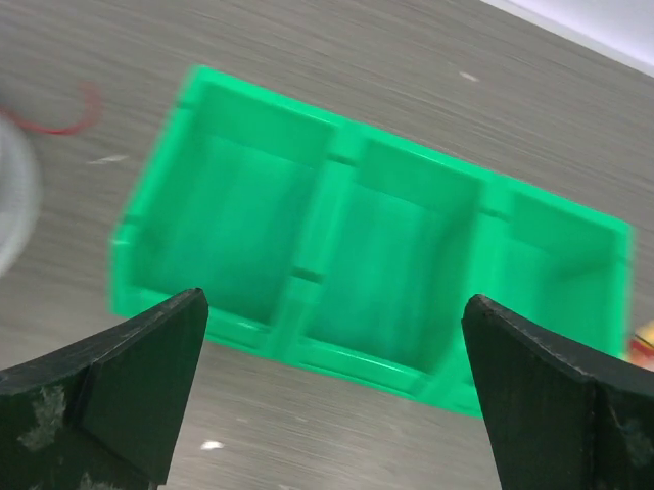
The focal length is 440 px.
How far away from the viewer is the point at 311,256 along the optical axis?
292 mm

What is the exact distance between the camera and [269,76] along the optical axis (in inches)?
16.27

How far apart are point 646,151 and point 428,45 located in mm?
270

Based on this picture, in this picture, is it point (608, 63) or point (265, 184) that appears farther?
point (608, 63)

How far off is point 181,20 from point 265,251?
0.764 feet

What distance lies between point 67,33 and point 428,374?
41.4 centimetres

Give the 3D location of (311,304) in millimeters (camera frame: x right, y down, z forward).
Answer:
(-10, 38, 284)

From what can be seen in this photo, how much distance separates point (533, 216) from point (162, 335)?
32.9 centimetres

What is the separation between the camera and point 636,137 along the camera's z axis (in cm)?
47.9

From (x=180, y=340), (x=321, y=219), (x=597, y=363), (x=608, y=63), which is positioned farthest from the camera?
(x=608, y=63)

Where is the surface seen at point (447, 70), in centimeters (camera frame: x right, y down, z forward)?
(12.4, -18.0, 45.4)

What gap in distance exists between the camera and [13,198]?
1.127 feet

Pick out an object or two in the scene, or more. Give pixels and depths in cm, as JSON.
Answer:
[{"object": "green bin", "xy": [373, 256], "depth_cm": 38.2}]

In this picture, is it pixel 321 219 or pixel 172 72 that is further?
pixel 172 72

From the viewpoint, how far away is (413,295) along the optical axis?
37.8cm

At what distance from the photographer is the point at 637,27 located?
49.2 cm

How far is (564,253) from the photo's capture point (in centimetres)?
39.4

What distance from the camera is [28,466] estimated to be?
0.068 meters
